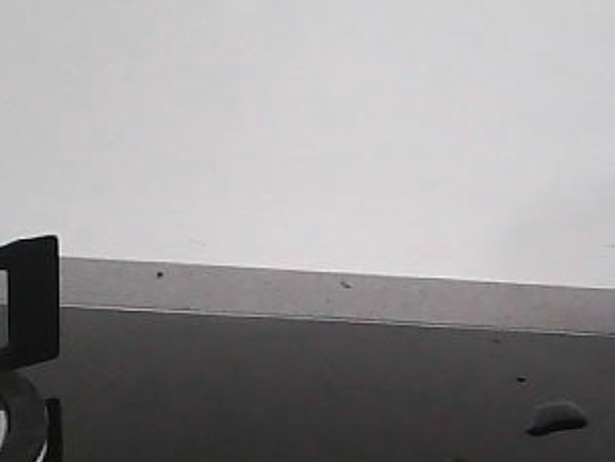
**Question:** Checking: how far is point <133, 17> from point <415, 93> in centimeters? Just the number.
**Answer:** 15.5

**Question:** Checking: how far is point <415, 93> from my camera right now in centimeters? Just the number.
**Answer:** 55.4

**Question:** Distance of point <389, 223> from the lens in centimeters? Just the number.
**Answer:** 57.5

